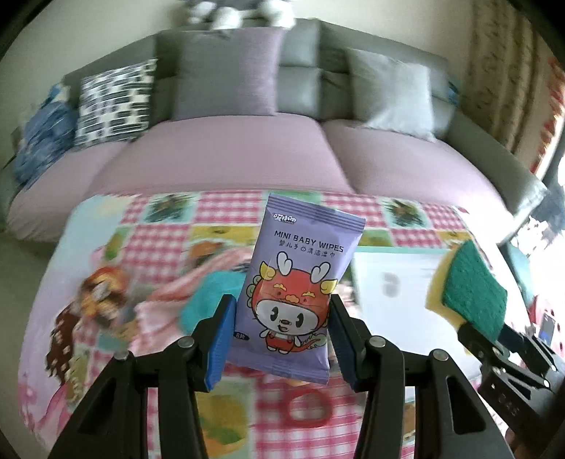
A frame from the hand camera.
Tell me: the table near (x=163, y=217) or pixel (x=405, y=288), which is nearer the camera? Between the table near (x=163, y=217) and pixel (x=405, y=288), the lens is nearest to pixel (x=405, y=288).
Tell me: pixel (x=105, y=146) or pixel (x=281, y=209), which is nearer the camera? Between pixel (x=105, y=146) and pixel (x=281, y=209), the lens is nearest to pixel (x=281, y=209).
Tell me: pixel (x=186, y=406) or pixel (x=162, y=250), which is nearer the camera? Between pixel (x=186, y=406) and pixel (x=162, y=250), the lens is nearest to pixel (x=186, y=406).
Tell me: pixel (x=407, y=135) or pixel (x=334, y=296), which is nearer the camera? Between pixel (x=407, y=135) and pixel (x=334, y=296), the lens is nearest to pixel (x=334, y=296).
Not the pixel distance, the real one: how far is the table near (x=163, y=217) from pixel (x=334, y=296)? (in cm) Measured in 3D, the distance from the table near (x=163, y=217) to pixel (x=334, y=296) is 37.5 centimeters.
